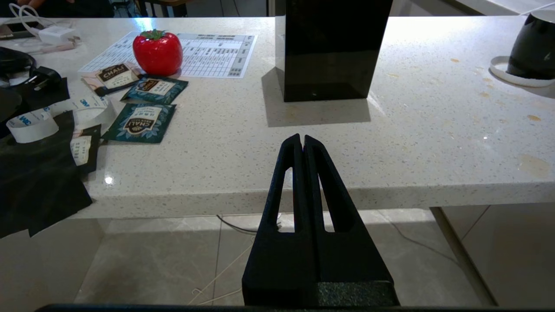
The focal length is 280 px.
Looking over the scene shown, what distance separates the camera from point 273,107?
423mm

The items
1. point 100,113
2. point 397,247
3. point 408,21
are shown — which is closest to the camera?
point 100,113

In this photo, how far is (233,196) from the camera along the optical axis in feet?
1.005

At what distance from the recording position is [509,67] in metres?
0.505

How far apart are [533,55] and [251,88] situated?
47.0cm

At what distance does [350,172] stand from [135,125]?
0.931 ft

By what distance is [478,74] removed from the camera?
515 mm

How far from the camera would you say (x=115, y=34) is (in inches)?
25.44

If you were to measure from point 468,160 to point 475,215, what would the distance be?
0.865 meters

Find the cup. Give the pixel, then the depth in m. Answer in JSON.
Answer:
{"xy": [535, 48], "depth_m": 0.455}

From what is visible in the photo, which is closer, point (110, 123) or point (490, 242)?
point (110, 123)

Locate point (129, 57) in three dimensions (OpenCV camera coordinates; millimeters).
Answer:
(-292, -204, 549)

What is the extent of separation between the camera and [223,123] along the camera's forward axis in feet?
1.291

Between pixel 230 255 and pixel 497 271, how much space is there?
964 millimetres

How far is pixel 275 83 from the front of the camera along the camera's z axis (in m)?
0.479

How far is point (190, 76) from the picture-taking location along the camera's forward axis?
49.4 centimetres

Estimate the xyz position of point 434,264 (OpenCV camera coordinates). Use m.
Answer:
(0.638, 0.422, 1.142)

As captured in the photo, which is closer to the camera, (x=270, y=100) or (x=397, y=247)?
(x=270, y=100)
